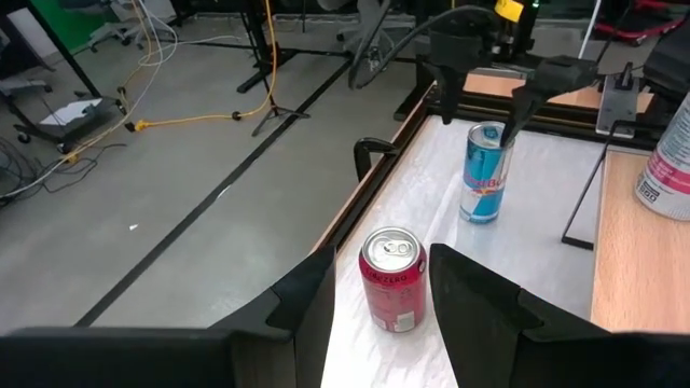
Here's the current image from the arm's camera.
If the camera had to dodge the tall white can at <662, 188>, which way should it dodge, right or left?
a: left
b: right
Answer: a
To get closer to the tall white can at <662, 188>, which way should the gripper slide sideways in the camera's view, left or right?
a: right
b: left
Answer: a
